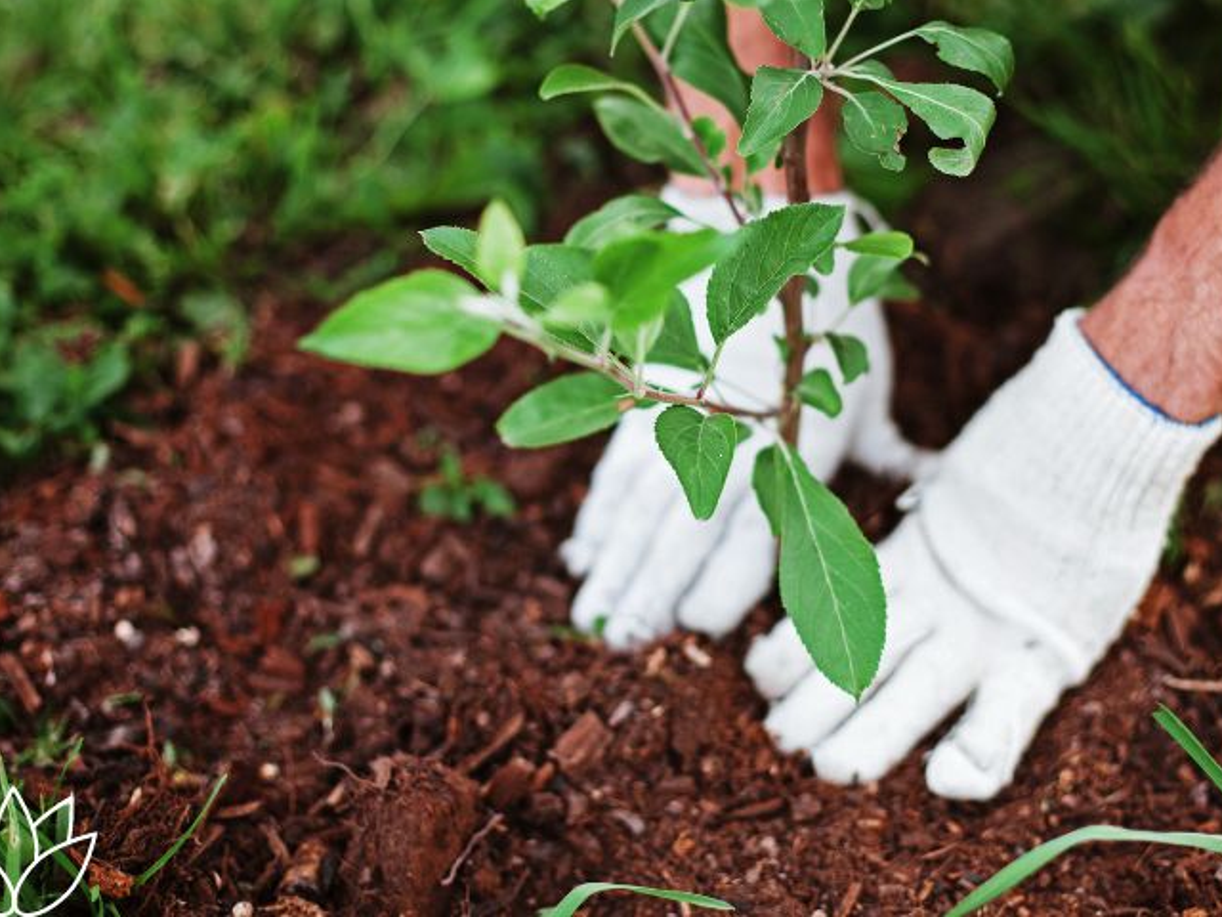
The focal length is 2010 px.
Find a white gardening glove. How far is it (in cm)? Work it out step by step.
Pixel: (999, 577)
Edges: (839, 780), (1137, 394)
Apparent size = √((1137 − 839)² + (780 − 394)²) = 488 px
Physical size ≈ 20.1 cm
Depth = focal length × physical size / apparent size = 2010 × 20.1 / 488 = 82.8 cm
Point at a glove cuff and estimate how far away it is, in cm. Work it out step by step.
Pixel: (1104, 434)
Edges: (1035, 354), (1173, 509)
Apparent size = √((1173 − 1035)² + (509 − 354)²) = 208 px
Physical size ≈ 8.4 cm
Depth = focal length × physical size / apparent size = 2010 × 8.4 / 208 = 81.2 cm
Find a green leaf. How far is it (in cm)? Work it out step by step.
Pixel: (823, 572)
Edges: (776, 444), (865, 688)
Apparent size = √((865 − 776)² + (688 − 444)²) = 260 px
Physical size ≈ 9.1 cm
Depth = focal length × physical size / apparent size = 2010 × 9.1 / 260 = 70.3 cm
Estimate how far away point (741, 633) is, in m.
0.87
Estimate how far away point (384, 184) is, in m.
1.06
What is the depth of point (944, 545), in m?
0.84
